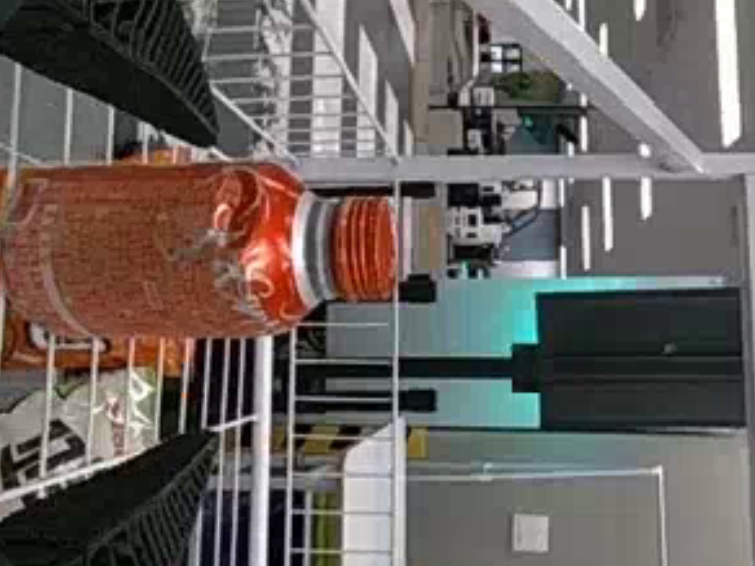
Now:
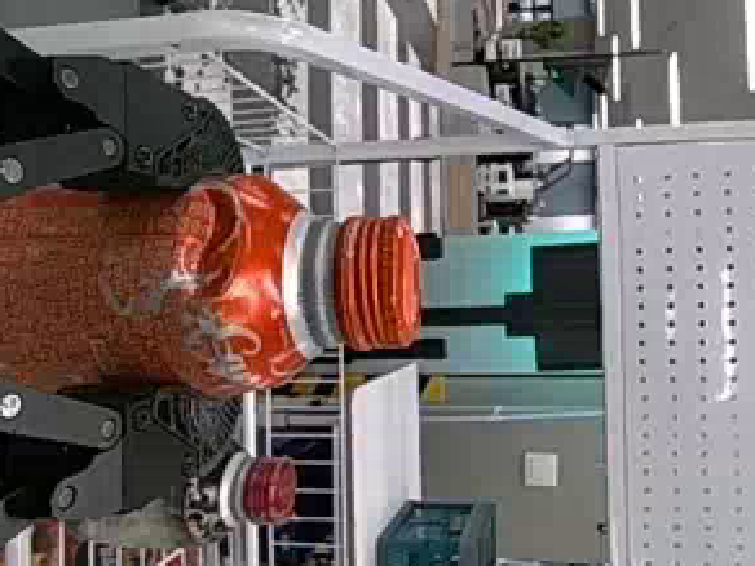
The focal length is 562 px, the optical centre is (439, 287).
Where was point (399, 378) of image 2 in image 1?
[389, 435]
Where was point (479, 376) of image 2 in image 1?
[465, 429]
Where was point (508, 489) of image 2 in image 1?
[496, 556]
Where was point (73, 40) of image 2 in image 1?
out of view
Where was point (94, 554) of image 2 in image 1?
out of view
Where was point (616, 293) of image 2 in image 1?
out of view
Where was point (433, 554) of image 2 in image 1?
out of view
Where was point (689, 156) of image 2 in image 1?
out of view
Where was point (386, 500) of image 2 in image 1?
out of view
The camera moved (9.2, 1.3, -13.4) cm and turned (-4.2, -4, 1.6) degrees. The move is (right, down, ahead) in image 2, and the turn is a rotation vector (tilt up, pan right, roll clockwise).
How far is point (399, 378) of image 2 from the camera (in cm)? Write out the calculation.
Same point in image 1: (389, 435)
Lens distortion: small
Without the rotation = (389, 435) rotated by (4.2, 4, -1.6) degrees = (432, 392)
Parallax in x = 432 - 399 = 33 px
Pixels from centre = 432 - 439 = -7 px
Depth = (focal length · move right - pixels from centre · move ahead) / parallax = (562 · 9.2 - (-7) · (-13.4)) / 33 = (5170.4 - 93.8) / 33 = 5076.6 / 33 = 153.8 cm
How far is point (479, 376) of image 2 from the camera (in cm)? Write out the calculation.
Same point in image 1: (465, 429)
Lens distortion: small
Without the rotation = (465, 429) rotated by (4.2, 4, -1.6) degrees = (507, 385)
Parallax in x = 507 - 479 = 28 px
Pixels from centre = 507 - 439 = 68 px
Depth = (focal length · move right - pixels from centre · move ahead) / parallax = (562 · 9.2 - 68 · (-13.4)) / 28 = (5170.4 - (-911.2)) / 28 = 6081.6 / 28 = 217.2 cm
